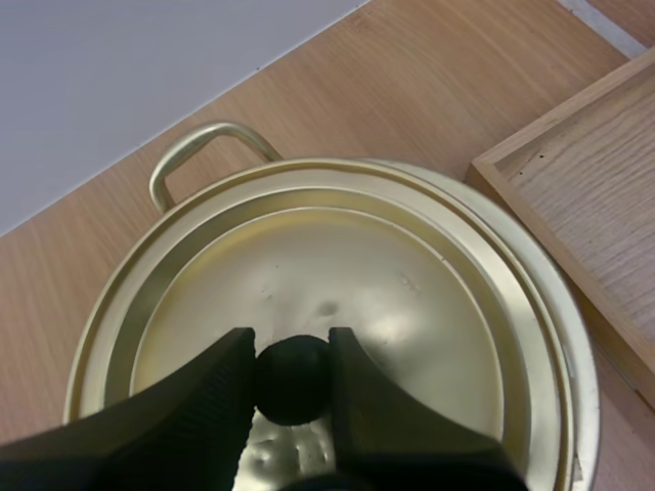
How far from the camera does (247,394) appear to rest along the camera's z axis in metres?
0.112

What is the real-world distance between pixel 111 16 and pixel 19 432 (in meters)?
0.236

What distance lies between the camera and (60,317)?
246 mm

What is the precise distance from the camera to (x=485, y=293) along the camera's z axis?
143 millimetres

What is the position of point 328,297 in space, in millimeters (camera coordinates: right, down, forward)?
(-3, 20, 148)

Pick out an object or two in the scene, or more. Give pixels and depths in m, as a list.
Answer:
- black lid knob (294, 382): 0.113 m

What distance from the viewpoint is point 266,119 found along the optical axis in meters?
0.264

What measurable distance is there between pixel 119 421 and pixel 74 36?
21.1cm

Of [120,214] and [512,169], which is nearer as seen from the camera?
[512,169]

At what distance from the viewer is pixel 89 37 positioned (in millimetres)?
202

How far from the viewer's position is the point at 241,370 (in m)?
0.107

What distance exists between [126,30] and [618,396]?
30.8cm

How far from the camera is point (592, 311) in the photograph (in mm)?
180

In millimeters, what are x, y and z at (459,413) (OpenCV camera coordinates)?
(41, 55, 130)

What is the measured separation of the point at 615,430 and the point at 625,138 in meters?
0.148

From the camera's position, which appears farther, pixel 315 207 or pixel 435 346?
pixel 315 207

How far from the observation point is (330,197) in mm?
160

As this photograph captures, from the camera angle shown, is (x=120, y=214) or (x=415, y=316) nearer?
(x=415, y=316)
